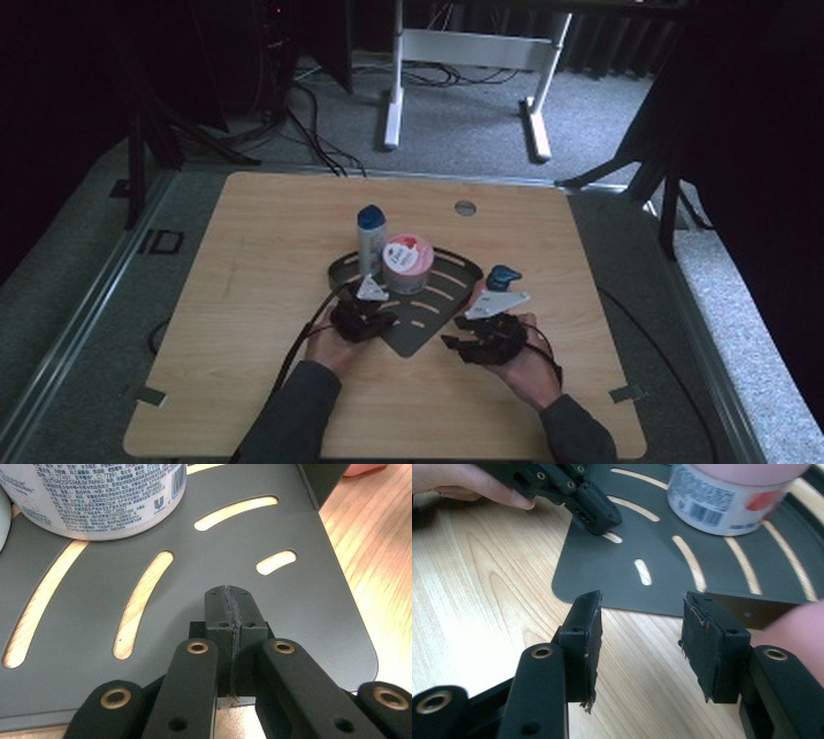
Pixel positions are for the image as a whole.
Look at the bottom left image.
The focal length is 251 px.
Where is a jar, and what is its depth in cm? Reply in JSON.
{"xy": [89, 491], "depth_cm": 9.5}
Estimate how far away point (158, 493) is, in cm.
11.3
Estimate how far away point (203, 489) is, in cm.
14.8
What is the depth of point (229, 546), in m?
0.13
